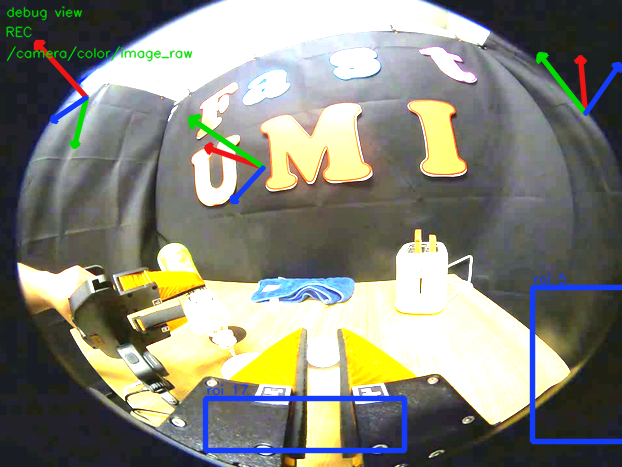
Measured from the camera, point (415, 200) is 50.7 cm away.
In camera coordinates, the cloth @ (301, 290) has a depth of 54.9 cm.
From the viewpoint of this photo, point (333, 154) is 56.5 cm away.
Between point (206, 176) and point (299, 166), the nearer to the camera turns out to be point (299, 166).
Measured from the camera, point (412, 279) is 36.4 cm away.
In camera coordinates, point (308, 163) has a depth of 59.8 cm.
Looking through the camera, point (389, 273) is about 58.9 cm away.
